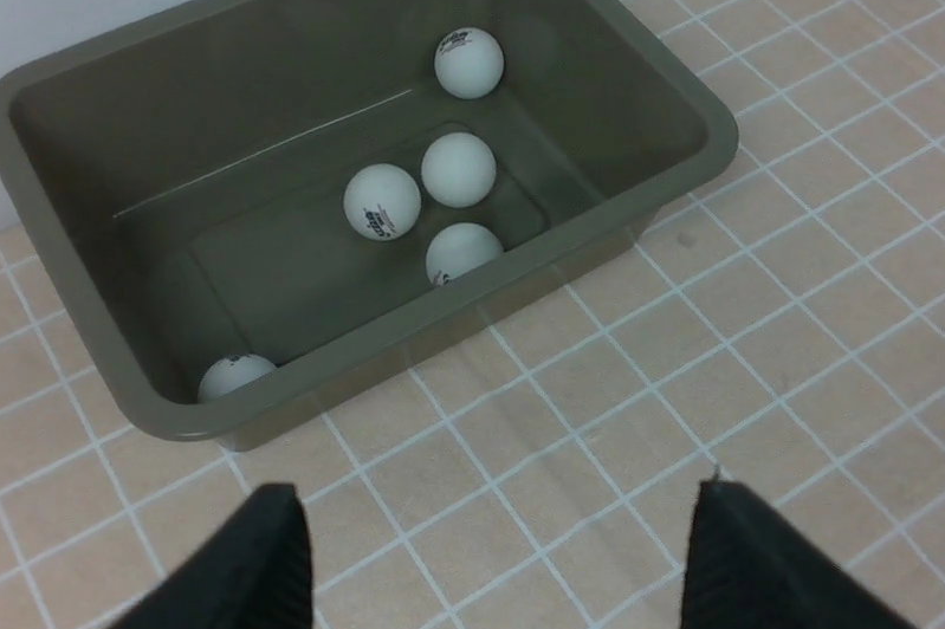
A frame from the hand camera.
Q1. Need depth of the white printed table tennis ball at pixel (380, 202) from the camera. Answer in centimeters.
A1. 54.3 centimeters

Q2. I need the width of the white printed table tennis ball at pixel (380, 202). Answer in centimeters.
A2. 3.9 centimeters

